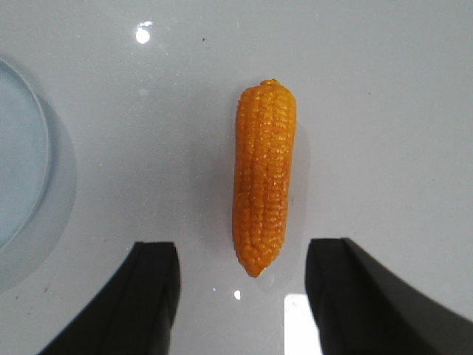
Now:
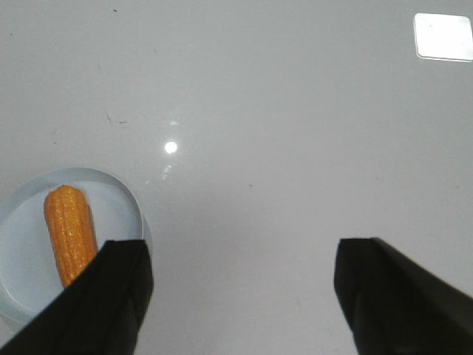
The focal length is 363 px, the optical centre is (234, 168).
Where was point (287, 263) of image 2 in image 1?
hidden
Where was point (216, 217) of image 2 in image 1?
[160, 96]
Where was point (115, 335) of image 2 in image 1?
on the gripper
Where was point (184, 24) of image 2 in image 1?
out of view
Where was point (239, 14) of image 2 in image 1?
out of view
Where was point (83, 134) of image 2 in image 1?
out of view
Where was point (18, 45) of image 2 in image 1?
out of view
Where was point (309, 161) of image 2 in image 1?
out of view
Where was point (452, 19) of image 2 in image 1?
out of view
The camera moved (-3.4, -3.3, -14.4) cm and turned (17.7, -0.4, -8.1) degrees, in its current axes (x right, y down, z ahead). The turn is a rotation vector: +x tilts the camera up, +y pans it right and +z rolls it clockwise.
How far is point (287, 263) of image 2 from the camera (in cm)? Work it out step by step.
In image 1: hidden, so can't triangulate
Depth ≈ 42.4 cm
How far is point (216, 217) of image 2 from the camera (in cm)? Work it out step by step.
In image 1: (160, 96)
Lens distortion: small
Without the rotation = (160, 96) rotated by (-17.7, 0.4, 8.1) degrees = (167, 200)
Shift in x = 167 − 216 = -49 px
Pixels from centre = 167 − 234 = -67 px
Depth = (focal length × move right − pixels from centre × move ahead) ÷ shift = (363 × (-3.4) − (-67) × (-14.4)) ÷ (-49) = (-1234.2 − 964.8) ÷ (-49) = -2199 ÷ (-49) = 44.9 cm
